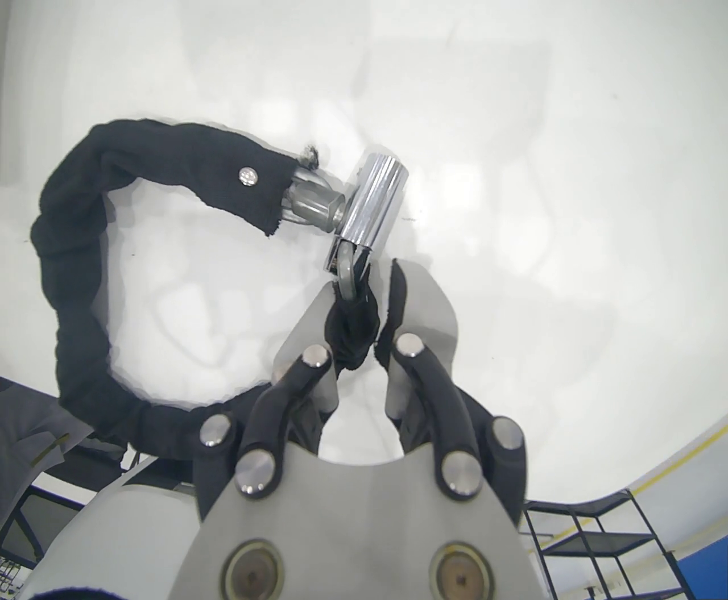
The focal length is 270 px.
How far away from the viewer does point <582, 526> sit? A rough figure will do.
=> I'd say 1768mm.
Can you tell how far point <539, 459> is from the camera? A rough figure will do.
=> Depth: 232mm.
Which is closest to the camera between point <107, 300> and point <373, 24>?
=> Point <373, 24> is closer.
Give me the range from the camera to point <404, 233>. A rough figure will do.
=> I'd estimate 132mm.
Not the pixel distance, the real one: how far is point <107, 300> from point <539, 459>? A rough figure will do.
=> That's roughly 348mm.
